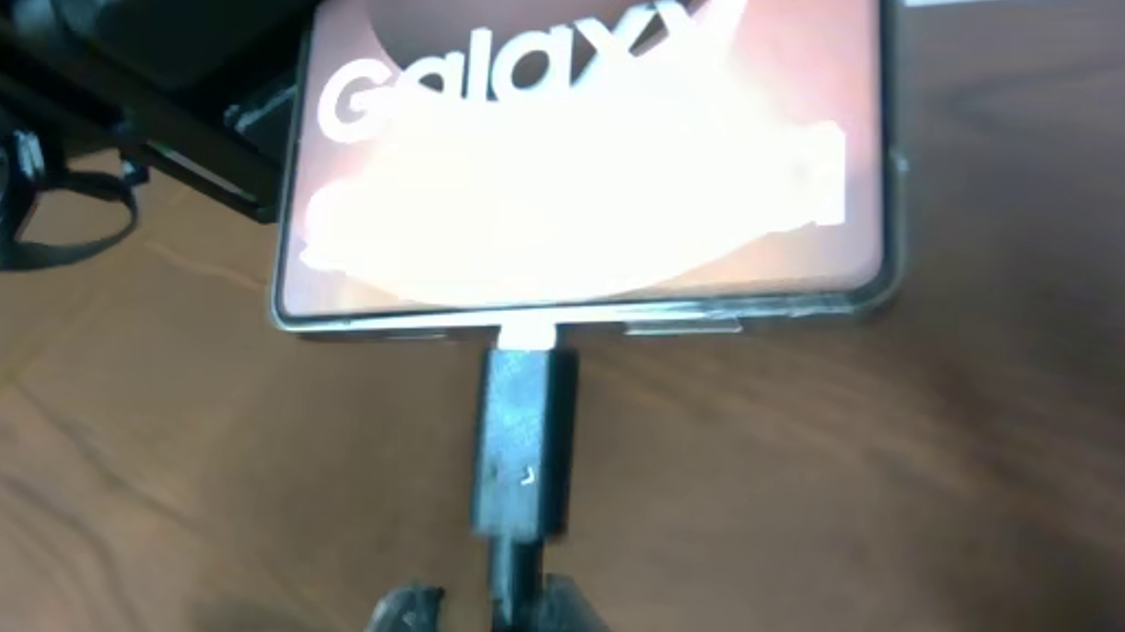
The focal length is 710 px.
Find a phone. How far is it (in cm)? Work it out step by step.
Position in the image: (583, 158)
Edge pixels: (287, 165), (902, 165)
Size in the image = 902 − 287 = 615 px
True size ≈ 7.6 cm
Depth = focal length × true size / size in the image = 710 × 7.6 / 615 = 8.8 cm
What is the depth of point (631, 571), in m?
0.316
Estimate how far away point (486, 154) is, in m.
0.088
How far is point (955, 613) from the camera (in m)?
0.253
